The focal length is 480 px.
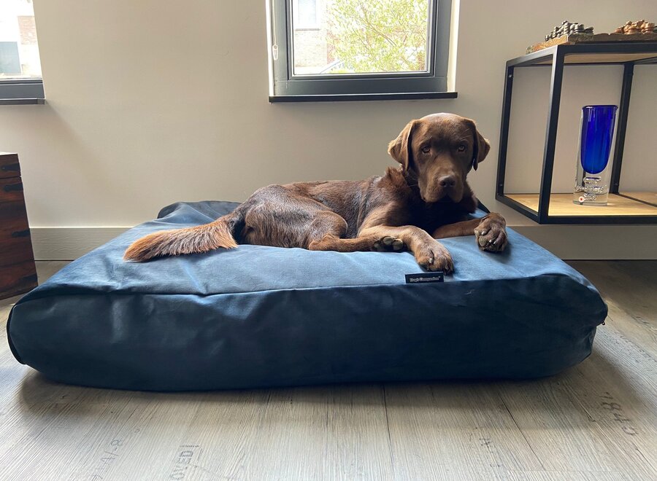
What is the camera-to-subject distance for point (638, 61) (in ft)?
8.27

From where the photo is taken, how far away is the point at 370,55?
2.83 m

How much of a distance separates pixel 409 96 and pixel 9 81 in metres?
2.43

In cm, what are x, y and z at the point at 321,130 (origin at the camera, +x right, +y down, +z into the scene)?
(-4, -63, 276)

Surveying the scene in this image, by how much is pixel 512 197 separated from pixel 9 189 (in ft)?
8.37

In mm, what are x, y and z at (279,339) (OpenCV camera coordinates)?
(-148, 297, 1449)

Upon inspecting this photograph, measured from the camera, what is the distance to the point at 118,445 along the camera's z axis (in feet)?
4.17

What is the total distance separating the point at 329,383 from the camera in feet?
5.01

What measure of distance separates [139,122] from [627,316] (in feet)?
8.69

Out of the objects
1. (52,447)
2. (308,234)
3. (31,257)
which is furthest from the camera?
(31,257)

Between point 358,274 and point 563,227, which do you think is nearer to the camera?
point 358,274

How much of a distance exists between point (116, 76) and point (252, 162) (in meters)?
0.89

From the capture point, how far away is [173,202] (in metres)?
2.89

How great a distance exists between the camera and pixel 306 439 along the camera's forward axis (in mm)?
1283

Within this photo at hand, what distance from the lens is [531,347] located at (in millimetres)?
1464

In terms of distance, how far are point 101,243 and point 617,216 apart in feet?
9.22

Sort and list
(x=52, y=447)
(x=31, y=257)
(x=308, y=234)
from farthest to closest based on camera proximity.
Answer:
(x=31, y=257) > (x=308, y=234) > (x=52, y=447)

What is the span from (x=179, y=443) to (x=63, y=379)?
0.54 metres

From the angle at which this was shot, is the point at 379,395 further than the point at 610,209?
No

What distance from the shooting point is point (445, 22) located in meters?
2.70

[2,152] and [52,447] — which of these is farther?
[2,152]

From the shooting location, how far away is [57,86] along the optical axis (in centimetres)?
275

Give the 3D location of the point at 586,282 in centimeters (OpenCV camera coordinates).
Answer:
(81, 13, 152)
